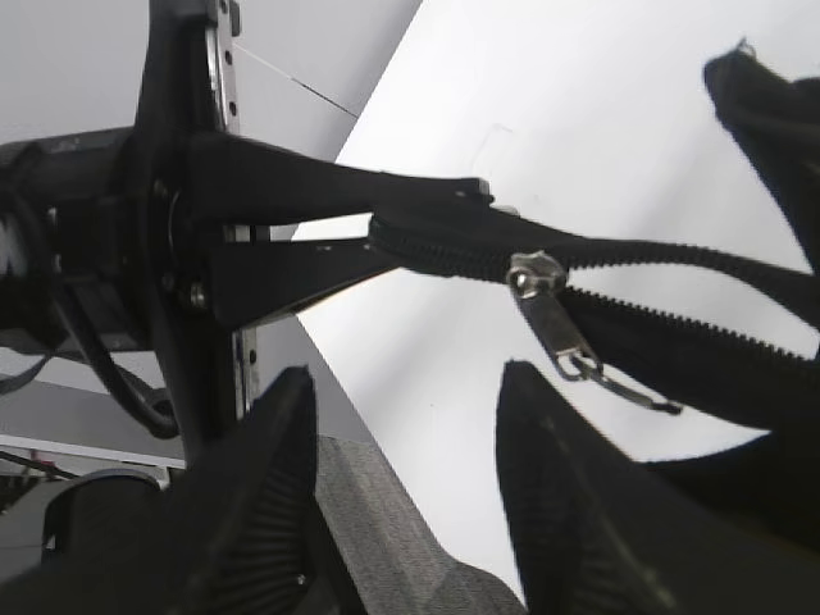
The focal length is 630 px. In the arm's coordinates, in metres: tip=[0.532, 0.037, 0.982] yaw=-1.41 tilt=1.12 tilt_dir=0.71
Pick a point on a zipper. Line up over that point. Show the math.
Zipper: at (545, 301)
Spot straight below the gripper: (800, 504)
Offset right in the picture ≈ 0.023 m (measured parallel to the ground, though from here the point appears left of the landing spot)
Offset up in the picture ≈ 0.022 m
Picture right, in the arm's axes = (cos(yaw), sin(yaw)) = (cos(-1.41), sin(-1.41)) = (0.160, -0.987)
Picture up, in the arm's axes = (-sin(yaw), cos(yaw)) = (0.987, 0.160)
Move = offset right · picture right + offset up · picture up = 0.023 · (0.160, -0.987) + 0.022 · (0.987, 0.160) = (0.025, -0.019) m
Goal = tip + move = (0.532, 0.037) + (0.025, -0.019) = (0.557, 0.018) m
Distance to move = √(0.025² + (-0.019)²) = 0.031 m
Lined up already (within 0.02 m)? 0.031 ≥ 0.02, so no
